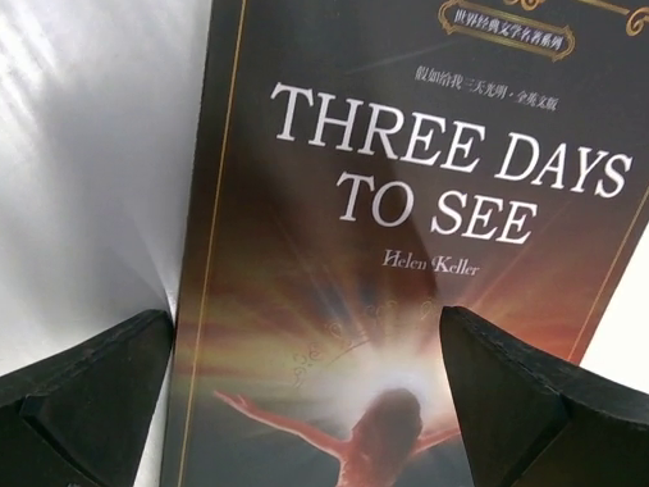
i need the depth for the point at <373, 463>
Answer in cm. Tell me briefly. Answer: Somewhere near 18.3 centimetres.
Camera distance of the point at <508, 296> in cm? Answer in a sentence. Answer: The camera is 16.4 centimetres from the point at <508, 296>.
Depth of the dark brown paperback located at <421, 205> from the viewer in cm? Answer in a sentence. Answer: The depth is 14.3 centimetres.
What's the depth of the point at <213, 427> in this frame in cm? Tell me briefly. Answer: Close to 15.9 centimetres.
